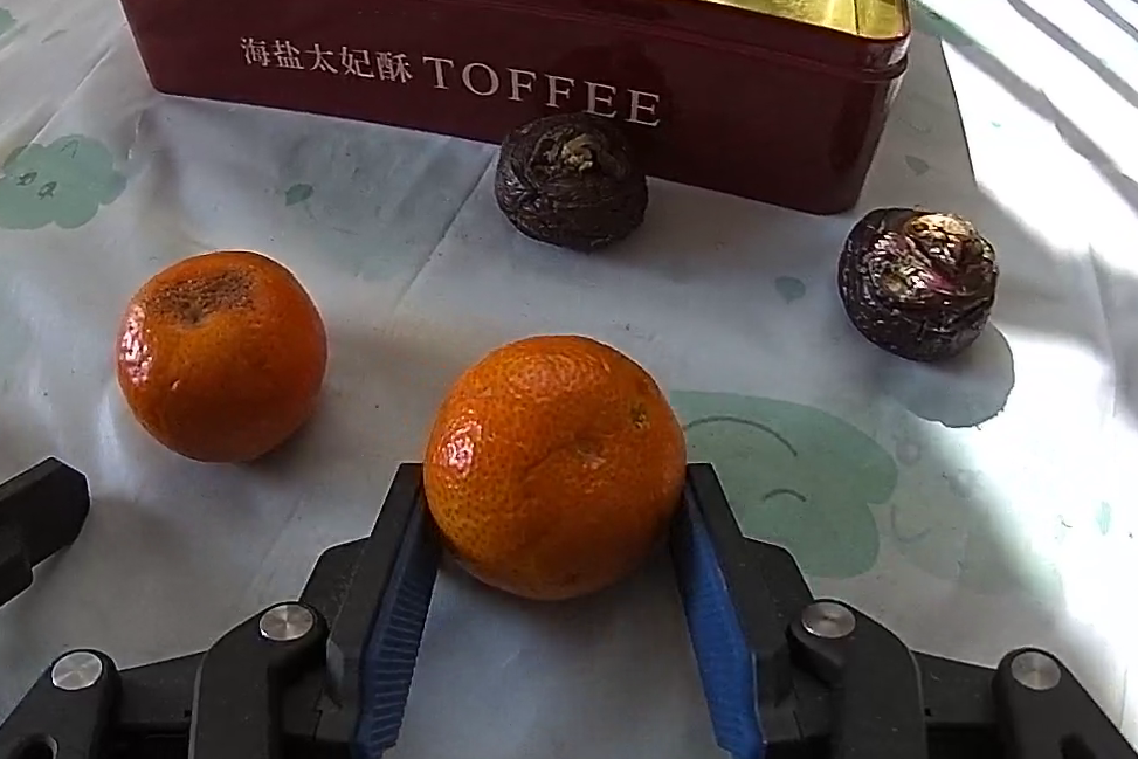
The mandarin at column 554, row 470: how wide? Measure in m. Approximately 0.038 meters
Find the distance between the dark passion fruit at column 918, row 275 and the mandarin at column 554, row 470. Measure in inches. Approximately 3.5 inches
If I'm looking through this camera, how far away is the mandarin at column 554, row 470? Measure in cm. Approximately 9.7 centimeters
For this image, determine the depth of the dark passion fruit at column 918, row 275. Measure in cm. Approximately 13.5 centimeters
